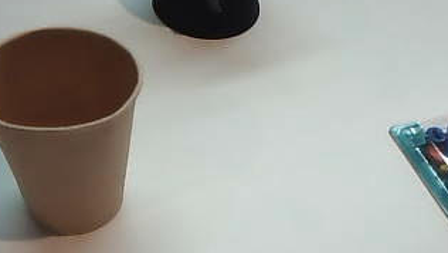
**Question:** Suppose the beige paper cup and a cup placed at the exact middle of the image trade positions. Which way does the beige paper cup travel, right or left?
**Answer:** right

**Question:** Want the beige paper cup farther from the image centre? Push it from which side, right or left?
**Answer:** right

